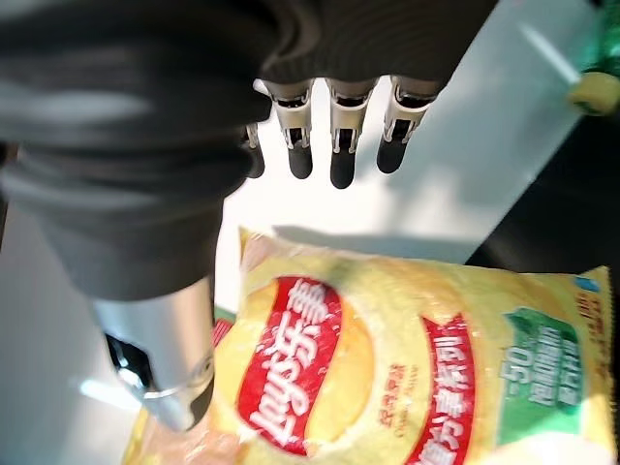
Q1. Along the viewing direction, how far away is the spot at (392,32)? Roughly is fine.
A1. 6 centimeters

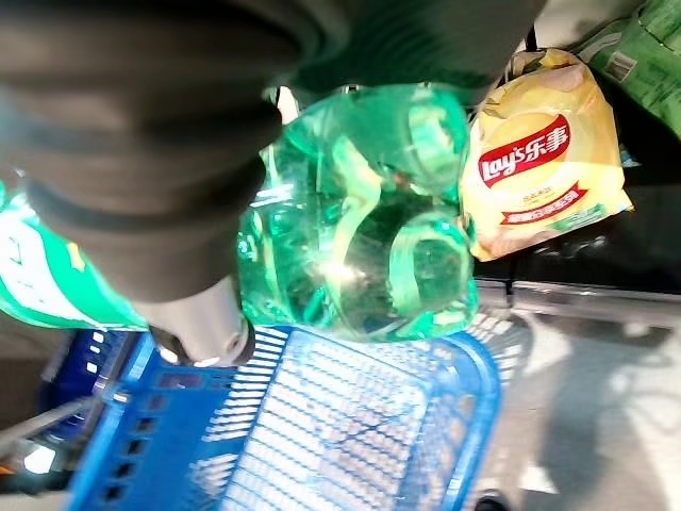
Q2. Along the viewing direction, how far away is the spot at (551,325)? Roughly is fine.
A2. 52 centimeters

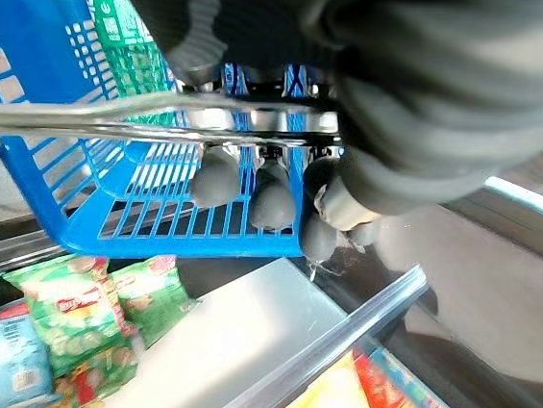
Q3. Along the viewing direction, how far away is the spot at (94,339)? Roughly is fine.
A3. 55 centimeters

